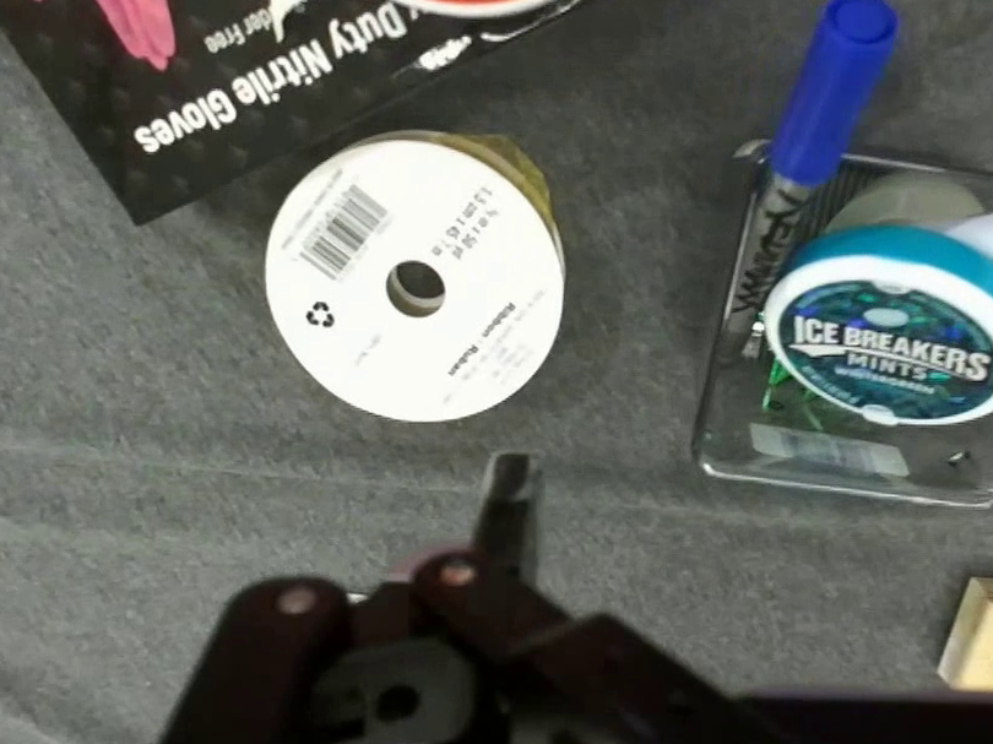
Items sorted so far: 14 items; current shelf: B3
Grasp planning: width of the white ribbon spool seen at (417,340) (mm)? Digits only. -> 101
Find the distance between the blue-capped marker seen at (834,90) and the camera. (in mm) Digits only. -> 191
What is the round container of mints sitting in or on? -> A clear plastic tray
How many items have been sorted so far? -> So far, 14 items have been sorted.
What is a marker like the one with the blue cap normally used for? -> It is normally used for writing or drawing on things.
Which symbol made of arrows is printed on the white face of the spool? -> It has a black recycling symbol printed on it.
